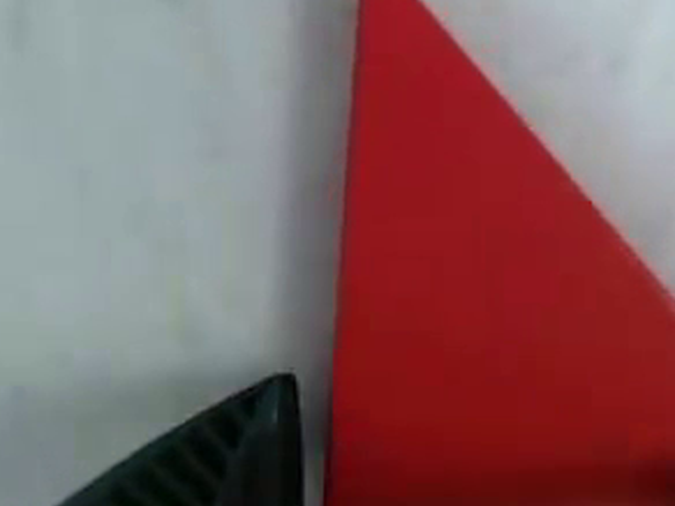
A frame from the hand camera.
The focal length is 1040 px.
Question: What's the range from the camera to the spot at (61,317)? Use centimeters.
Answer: 12.5 centimeters

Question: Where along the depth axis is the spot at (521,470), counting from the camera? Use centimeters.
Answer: 11.2 centimeters

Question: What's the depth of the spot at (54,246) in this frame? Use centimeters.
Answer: 12.4 centimeters

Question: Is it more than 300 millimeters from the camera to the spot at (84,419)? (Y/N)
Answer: N

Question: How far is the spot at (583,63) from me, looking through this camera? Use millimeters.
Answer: 113 millimeters

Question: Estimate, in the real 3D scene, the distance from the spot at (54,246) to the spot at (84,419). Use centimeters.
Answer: 2.1 centimeters

